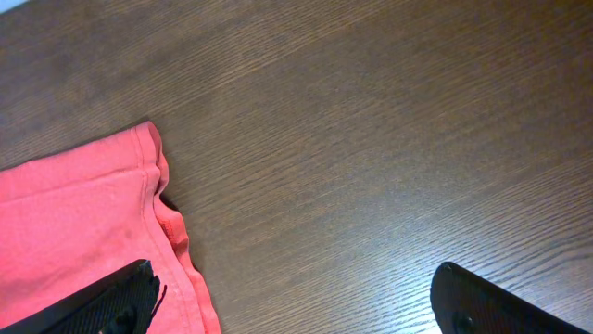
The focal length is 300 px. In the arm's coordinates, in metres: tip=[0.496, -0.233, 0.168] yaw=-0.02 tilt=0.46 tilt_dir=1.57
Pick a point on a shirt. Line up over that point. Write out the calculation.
Shirt: pixel (83, 204)
Going straight down, the gripper lands at: (296, 212)
Offset right in the image ≈ -0.189 m
Offset up in the image ≈ 0.005 m
Image right, in the arm's axes = (cos(yaw), sin(yaw)) = (cos(-0.02), sin(-0.02)) = (1.000, -0.020)
Image up, in the arm's axes = (-sin(yaw), cos(yaw)) = (0.020, 1.000)
Move = offset right × image right + offset up × image up = -0.189 × (1.000, -0.020) + 0.005 × (0.020, 1.000) = (-0.189, 0.009) m
Target = tip + move = (0.496, -0.233) + (-0.189, 0.009) = (0.307, -0.224) m
Length of the move = √((-0.189)² + 0.009²) = 0.189 m
Lined up to begin with (within 0.02 m)? 0.189 ≥ 0.02, so no
